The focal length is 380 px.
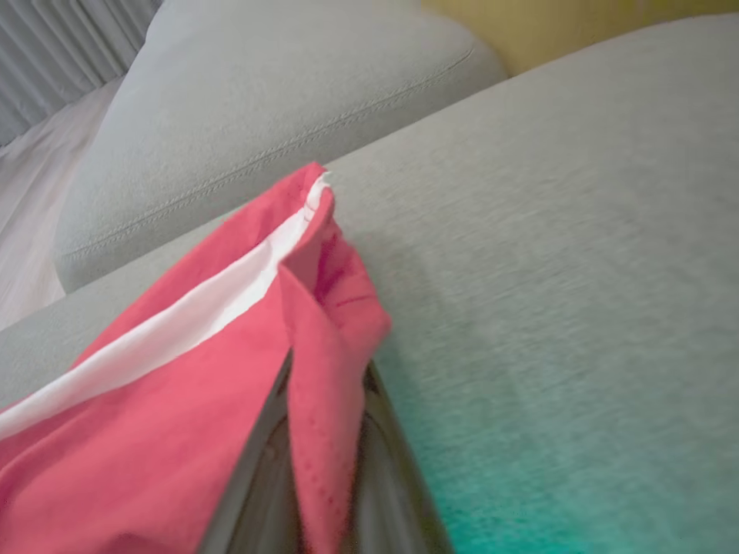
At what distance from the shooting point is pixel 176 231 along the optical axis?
0.389 m

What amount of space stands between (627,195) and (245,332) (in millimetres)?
167

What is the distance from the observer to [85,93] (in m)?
2.727

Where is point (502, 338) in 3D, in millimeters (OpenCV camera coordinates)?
(46, 22, 139)

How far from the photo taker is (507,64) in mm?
442

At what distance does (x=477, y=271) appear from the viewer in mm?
162

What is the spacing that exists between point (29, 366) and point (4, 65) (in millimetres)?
3635

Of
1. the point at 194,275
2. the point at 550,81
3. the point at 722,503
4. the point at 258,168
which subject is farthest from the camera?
the point at 258,168

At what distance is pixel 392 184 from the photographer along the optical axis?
0.224 metres

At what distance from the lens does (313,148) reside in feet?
1.281

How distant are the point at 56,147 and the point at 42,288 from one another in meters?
1.518

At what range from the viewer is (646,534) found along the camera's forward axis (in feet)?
0.307

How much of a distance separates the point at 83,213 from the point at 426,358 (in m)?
0.439

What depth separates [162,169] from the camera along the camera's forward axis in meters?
0.394

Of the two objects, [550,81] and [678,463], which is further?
[550,81]

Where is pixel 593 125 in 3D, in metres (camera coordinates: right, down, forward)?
(0.115, -0.078, 0.214)

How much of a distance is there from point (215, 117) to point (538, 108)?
32.8 cm

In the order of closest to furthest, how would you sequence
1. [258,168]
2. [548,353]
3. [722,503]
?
[722,503], [548,353], [258,168]

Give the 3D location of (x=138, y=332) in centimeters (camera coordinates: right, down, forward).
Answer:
(-9.9, 2.4, 15.1)

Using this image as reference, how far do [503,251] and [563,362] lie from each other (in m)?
0.054

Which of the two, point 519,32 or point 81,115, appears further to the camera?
point 81,115

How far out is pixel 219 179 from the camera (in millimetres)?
383
